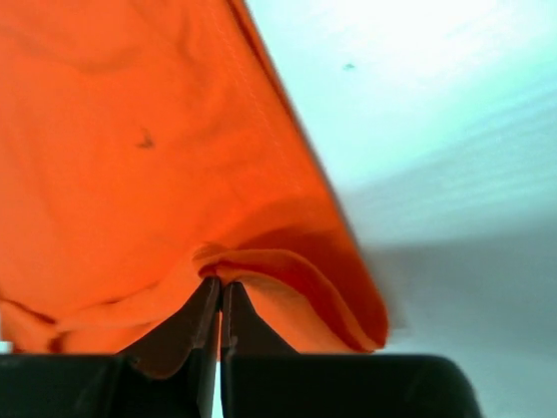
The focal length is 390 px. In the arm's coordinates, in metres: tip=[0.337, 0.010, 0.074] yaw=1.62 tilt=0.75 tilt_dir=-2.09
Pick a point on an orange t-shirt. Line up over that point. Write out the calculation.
Orange t-shirt: pixel (115, 155)
Where the gripper would land: (306, 232)
Error right in the image ≈ -0.147 m
Error up in the image ≈ 0.010 m
Image right, in the arm's axes = (cos(yaw), sin(yaw)) = (cos(1.62), sin(1.62)) = (-0.049, 0.999)
Image up, in the arm's axes = (-sin(yaw), cos(yaw)) = (-0.999, -0.049)
Move = error right × image right + error up × image up = -0.147 × (-0.049, 0.999) + 0.010 × (-0.999, -0.049) = (-0.003, -0.147) m
Goal = tip + move = (0.337, 0.010) + (-0.003, -0.147) = (0.334, -0.137) m
Length of the move = √((-0.003)² + (-0.147)²) = 0.147 m
Lined up to begin with (within 0.02 m)? 0.147 ≥ 0.02, so no
